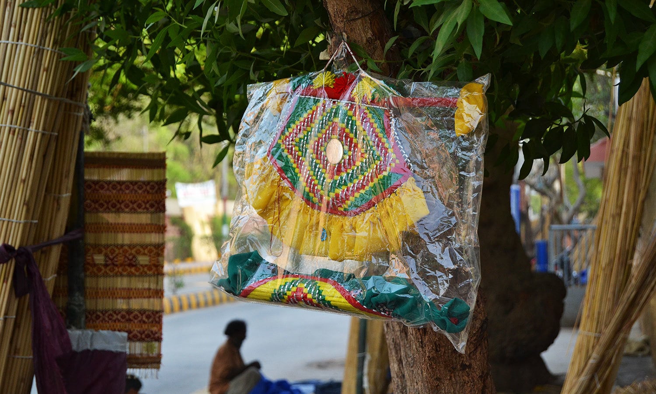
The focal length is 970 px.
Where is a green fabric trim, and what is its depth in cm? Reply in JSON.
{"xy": [360, 288], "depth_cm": 177.5}
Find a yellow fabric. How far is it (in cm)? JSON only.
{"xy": [335, 226], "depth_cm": 183.2}
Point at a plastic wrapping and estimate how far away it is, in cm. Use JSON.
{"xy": [361, 196], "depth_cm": 180.4}
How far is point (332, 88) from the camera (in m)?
1.867
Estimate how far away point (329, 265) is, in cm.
183.1
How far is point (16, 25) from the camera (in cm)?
255.1
